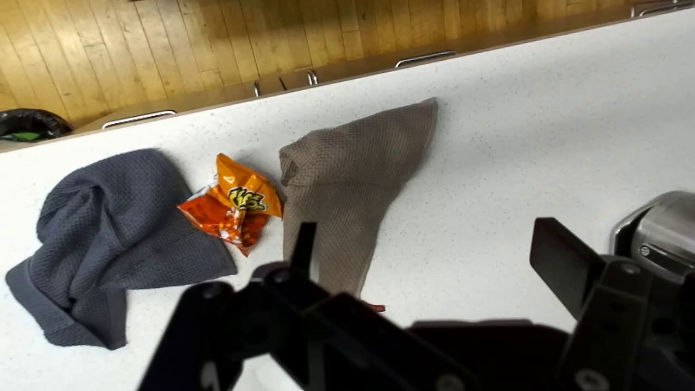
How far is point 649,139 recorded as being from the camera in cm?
60.2

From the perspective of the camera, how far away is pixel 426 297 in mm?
621

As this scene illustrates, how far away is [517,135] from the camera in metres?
0.555

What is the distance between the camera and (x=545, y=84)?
537mm

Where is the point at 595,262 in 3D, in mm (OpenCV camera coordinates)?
(75, 22, 121)

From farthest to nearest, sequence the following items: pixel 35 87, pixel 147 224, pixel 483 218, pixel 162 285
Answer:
pixel 35 87 → pixel 483 218 → pixel 162 285 → pixel 147 224

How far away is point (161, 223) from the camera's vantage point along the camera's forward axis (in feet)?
1.549

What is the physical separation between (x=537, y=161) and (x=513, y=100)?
0.104m

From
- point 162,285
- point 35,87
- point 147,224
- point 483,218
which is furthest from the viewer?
point 35,87

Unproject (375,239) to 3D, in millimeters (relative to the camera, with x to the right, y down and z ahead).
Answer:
(34, 68, 557)

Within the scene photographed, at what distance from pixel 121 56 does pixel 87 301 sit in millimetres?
925

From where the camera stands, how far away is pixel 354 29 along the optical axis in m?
1.256

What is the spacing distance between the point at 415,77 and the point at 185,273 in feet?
1.243

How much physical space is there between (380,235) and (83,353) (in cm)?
43.1

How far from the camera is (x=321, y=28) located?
1.235 m

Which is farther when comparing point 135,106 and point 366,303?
point 135,106

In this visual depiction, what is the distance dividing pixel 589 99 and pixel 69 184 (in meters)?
0.672

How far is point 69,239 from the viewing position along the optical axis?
437mm

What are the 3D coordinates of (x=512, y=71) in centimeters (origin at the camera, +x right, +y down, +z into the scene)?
(21.2, -15.7, 52.1)

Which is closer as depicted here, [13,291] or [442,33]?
[13,291]

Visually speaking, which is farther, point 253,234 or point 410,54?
point 410,54

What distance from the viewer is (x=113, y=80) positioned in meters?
1.171

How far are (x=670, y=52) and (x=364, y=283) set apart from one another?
54.3cm
